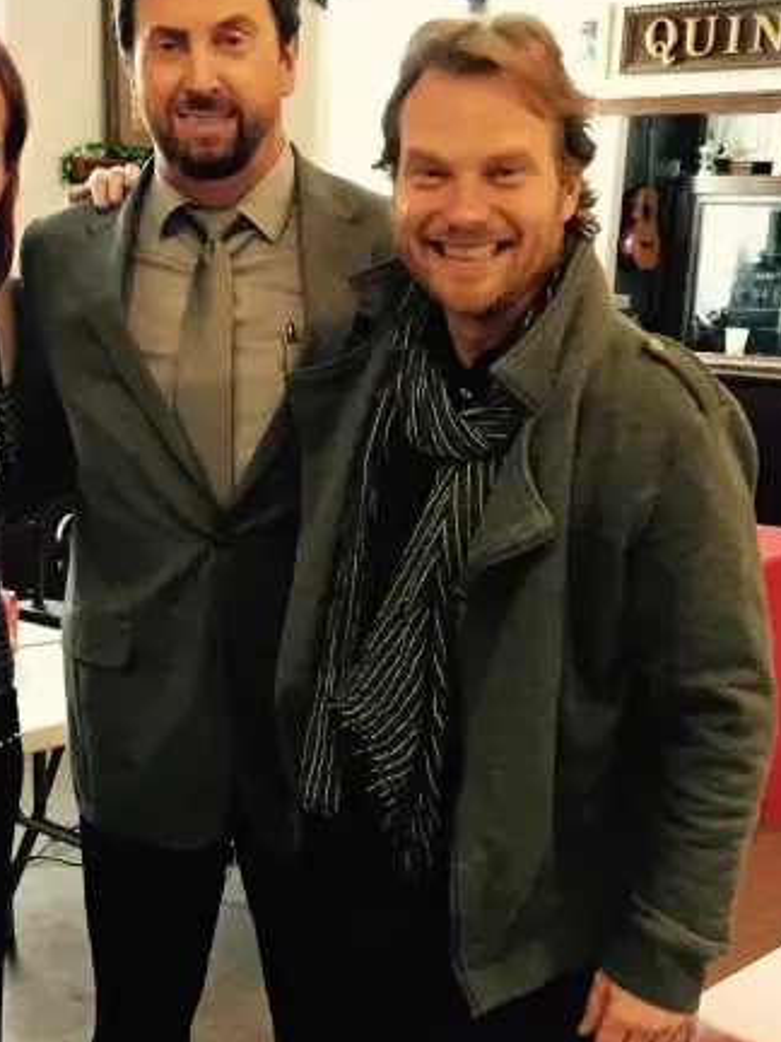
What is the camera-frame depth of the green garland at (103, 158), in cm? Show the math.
Edges: (60, 178), (148, 151)
True size parallel to the image plane ≈ 34.1 cm
Size in the image = √((148 − 60)² + (178 − 151)²) = 92 px
Focal length ≈ 1620 px
Depth = focal length × true size ÷ size in the image = 1620 × 34.1 ÷ 92 = 600.5 cm
